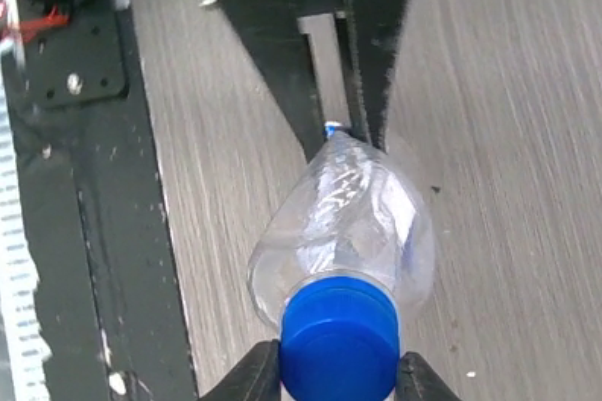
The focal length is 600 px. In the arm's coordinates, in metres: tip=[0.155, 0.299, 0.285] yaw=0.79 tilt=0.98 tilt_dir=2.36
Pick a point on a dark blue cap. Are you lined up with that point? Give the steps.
Dark blue cap: at (341, 330)
Spot straight below the gripper: (337, 359)
Gap right in the picture ≈ 0.001 m
Gap up in the picture ≈ 0.006 m
Picture right, in the arm's axes = (cos(yaw), sin(yaw)) = (cos(0.79), sin(0.79)) = (0.704, 0.710)
Picture up, in the arm's axes = (-sin(yaw), cos(yaw)) = (-0.710, 0.704)
Move = gap right × picture right + gap up × picture up = 0.001 × (0.704, 0.710) + 0.006 × (-0.710, 0.704) = (-0.004, 0.005) m
New position = tip + move = (0.155, 0.299) + (-0.004, 0.005) = (0.151, 0.304) m
Distance to move = √((-0.004)² + 0.005²) = 0.006 m
Lined up (within 0.02 m)? 0.006 < 0.02, so yes
